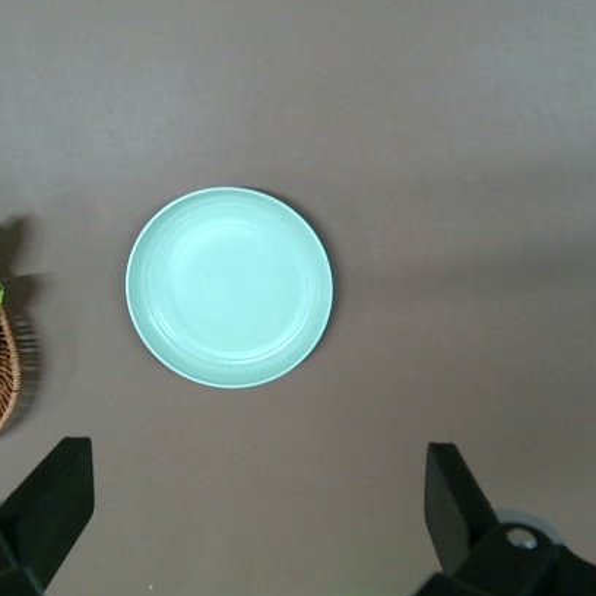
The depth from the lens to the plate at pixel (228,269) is 56.1 cm.
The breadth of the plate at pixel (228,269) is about 19.9 cm.
